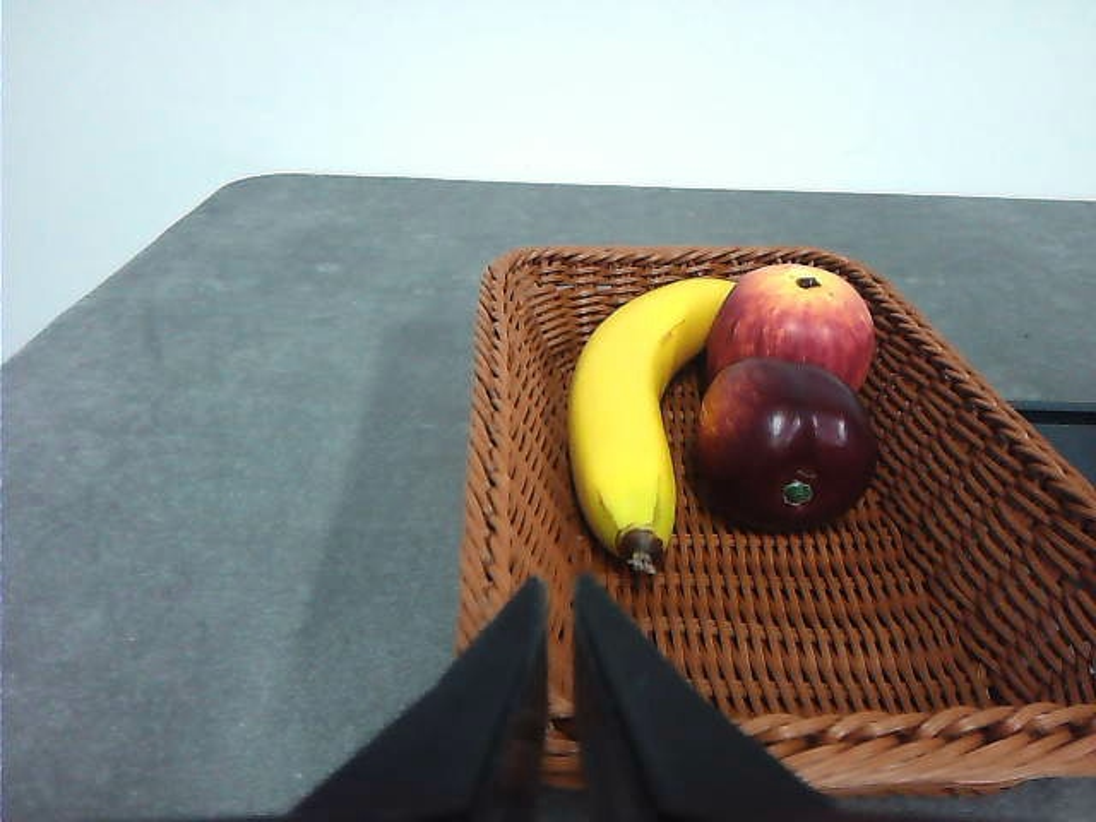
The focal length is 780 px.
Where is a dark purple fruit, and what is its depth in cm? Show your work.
Pixel: (785, 444)
Edges: (697, 444), (875, 444)
Apparent span = 875 - 697 = 178 px
Physical span ≈ 6.2 cm
Distance from the camera = focal length × physical span / apparent span = 780 × 6.2 / 178 = 27.2 cm
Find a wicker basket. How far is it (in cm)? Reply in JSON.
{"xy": [903, 646], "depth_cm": 25.4}
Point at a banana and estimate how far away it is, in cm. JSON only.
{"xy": [622, 463], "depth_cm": 27.2}
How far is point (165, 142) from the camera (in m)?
0.670
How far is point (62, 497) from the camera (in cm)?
31.4
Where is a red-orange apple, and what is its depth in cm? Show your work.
Pixel: (785, 312)
Edges: (714, 320), (873, 329)
Apparent span = √((873 - 714)² + (329 - 320)²) = 159 px
Physical span ≈ 6.5 cm
Distance from the camera = focal length × physical span / apparent span = 780 × 6.5 / 159 = 31.9 cm
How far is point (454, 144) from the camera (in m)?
0.680
